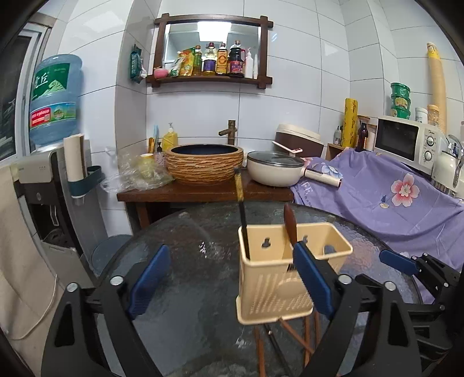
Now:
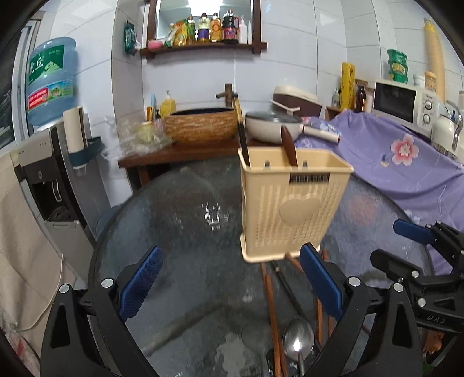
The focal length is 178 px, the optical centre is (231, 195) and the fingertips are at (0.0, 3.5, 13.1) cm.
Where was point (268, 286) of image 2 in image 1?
[260, 349]
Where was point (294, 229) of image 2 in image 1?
[288, 301]
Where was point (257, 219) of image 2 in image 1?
[254, 296]
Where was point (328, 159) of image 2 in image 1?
[328, 232]
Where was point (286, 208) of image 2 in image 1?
[281, 288]
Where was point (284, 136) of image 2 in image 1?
[286, 213]
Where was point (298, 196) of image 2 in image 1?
[294, 279]
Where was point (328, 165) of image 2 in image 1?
[328, 239]
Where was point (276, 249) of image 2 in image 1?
[270, 315]
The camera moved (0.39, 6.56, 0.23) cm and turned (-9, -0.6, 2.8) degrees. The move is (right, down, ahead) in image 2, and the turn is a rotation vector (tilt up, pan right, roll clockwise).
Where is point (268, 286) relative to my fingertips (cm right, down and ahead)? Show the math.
Match in image 1: (260, 349)
Lens distortion: too large to triangulate
Depth ≈ 21.7 cm
Right of the camera ≈ 5.1 cm
Down from the camera ≈ 12.5 cm
Offset = (right, down, depth) − fingertips = (5.1, 12.5, 21.7) − (0.0, 3.5, 13.1) = (5.1, 9.0, 8.6) cm
Between the fingers? no
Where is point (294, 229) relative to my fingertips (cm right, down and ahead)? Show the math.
Match in image 1: (288, 301)
Lens distortion: too large to triangulate
Depth ≈ 23.1 cm
Right of the camera ≈ 8.6 cm
Down from the camera ≈ 4.7 cm
Offset = (right, down, depth) − fingertips = (8.6, 4.7, 23.1) − (0.0, 3.5, 13.1) = (8.6, 1.2, 10.0) cm
Between the fingers? no
